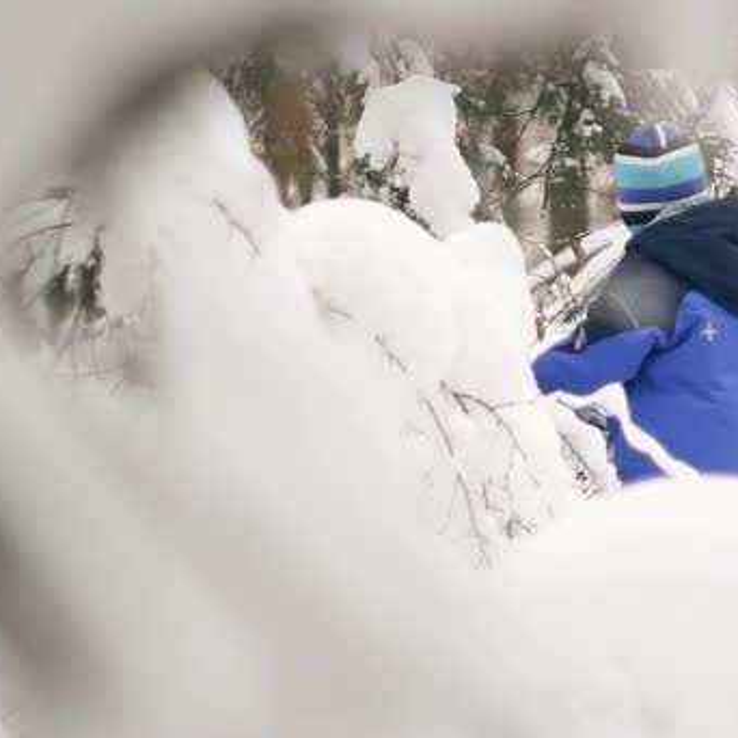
Prompt: Please report the distance between the lens and the striped knit hat.
Response: around 4.29m

Prompt: Is the jacket hood farther from the camera than the spot at pixel (419, 9), or is it the other way around?
Response: the jacket hood

Prompt: Of the boy and the spot at pixel (121, 290), which sits deeper in the scene?
Response: the boy

Prompt: How much farther from the camera is the spot at pixel (704, 445) than the spot at pixel (216, 294)?
Response: around 2.15m

Prompt: Give an estimate of the distance between the jacket hood at (711, 251) and the boy at (676, 318).
Response: around 0.15m

